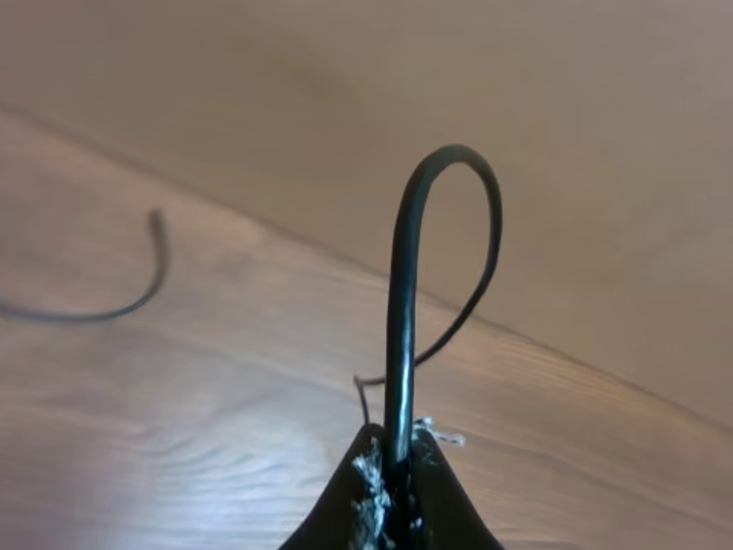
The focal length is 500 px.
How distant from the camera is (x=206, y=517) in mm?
468

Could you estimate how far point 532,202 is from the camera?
19.01 inches

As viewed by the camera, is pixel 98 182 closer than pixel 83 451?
No

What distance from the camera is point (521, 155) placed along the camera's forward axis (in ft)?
1.433

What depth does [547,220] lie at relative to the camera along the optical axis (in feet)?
1.638

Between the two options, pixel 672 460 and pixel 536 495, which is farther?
pixel 672 460

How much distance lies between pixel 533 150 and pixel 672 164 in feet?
0.389

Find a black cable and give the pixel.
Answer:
(439, 168)

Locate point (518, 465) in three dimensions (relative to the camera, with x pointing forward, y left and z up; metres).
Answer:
(0.633, -0.199, -0.249)

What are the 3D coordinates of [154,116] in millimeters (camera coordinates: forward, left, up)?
(504, 207, 156)

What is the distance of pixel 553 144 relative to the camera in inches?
16.53

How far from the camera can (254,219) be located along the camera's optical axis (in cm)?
60.7

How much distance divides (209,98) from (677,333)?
62.7cm

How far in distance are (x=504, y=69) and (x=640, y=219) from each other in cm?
21.5

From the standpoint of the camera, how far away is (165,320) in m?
0.521

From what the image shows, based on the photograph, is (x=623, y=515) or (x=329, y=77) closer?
(x=329, y=77)

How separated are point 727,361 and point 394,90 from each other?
0.611 m

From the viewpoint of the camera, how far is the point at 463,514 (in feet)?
0.199
